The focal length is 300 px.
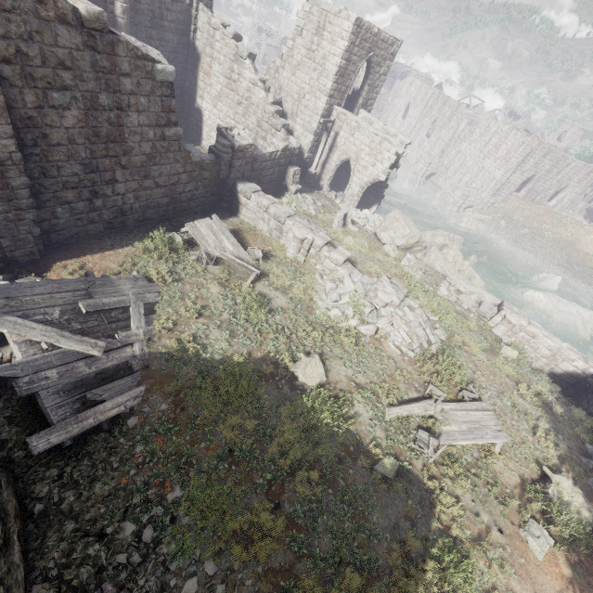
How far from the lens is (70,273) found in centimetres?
974

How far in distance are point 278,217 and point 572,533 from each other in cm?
1438

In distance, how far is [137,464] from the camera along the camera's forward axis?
642 centimetres

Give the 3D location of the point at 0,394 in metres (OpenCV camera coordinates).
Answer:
(-6.64, 2.21, 6.64)

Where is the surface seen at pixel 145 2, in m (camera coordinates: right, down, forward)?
(-7.99, -15.53, 15.69)

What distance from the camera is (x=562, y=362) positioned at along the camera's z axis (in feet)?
47.1

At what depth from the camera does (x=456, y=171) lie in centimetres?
4182

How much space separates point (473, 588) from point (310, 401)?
5.12 metres

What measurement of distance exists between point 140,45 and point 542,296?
30.5 metres

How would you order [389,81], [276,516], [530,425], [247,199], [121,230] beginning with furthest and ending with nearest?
[389,81] → [247,199] → [121,230] → [530,425] → [276,516]

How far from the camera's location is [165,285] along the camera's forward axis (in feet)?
34.7

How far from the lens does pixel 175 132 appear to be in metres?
11.1

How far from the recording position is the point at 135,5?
1545cm

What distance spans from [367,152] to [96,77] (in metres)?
16.2

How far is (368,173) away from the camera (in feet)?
67.4

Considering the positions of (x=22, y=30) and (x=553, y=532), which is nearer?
(x=22, y=30)

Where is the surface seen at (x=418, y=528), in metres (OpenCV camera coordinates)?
(2.92, 5.53, 7.07)

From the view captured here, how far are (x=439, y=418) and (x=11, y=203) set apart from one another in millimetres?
14149

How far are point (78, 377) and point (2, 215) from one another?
536 centimetres

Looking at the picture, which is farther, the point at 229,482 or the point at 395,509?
the point at 395,509

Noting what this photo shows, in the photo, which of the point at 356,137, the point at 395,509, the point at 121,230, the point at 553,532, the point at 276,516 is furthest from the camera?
the point at 356,137

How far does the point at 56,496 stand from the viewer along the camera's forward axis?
5674mm

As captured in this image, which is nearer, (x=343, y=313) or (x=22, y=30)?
(x=22, y=30)
